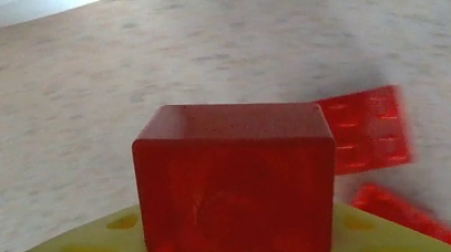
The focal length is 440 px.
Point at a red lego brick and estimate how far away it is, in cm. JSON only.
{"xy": [236, 177], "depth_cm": 6.8}
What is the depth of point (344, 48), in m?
0.197
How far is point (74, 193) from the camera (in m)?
0.219
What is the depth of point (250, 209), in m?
0.069
